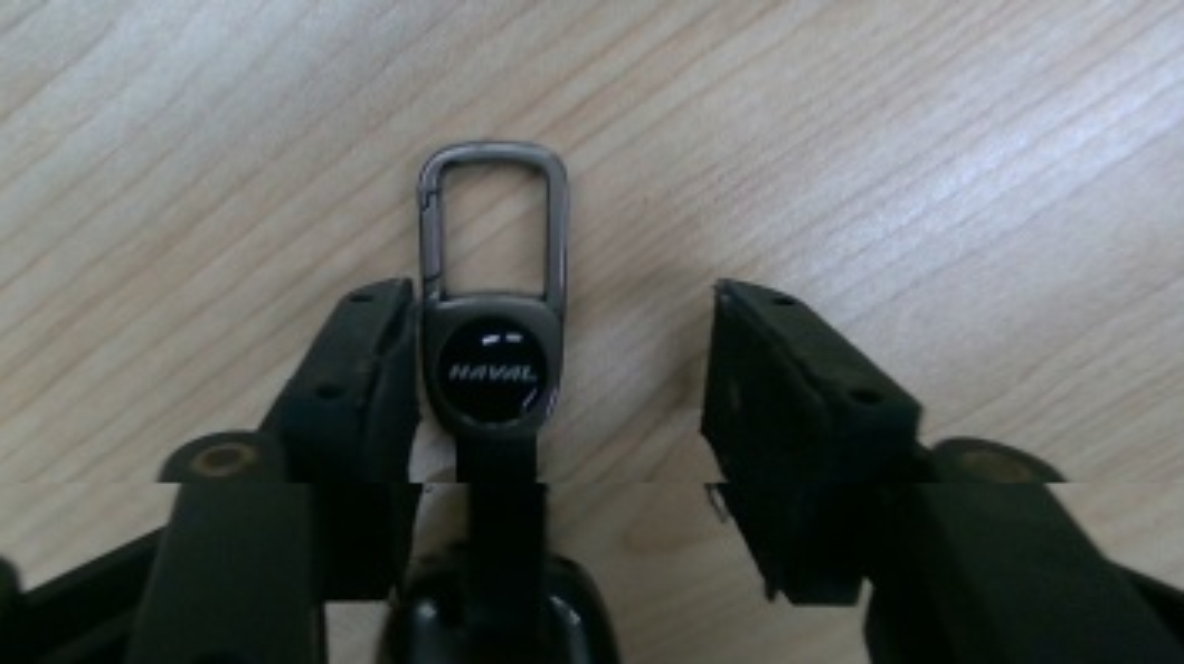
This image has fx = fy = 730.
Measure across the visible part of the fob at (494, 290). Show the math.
Actual size ≈ 4.6 cm
Endpoints: (494, 142), (494, 477)
Size in the image = 477 − 142 = 335 px
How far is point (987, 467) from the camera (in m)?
0.07
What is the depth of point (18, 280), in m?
0.11
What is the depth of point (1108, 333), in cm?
10.6
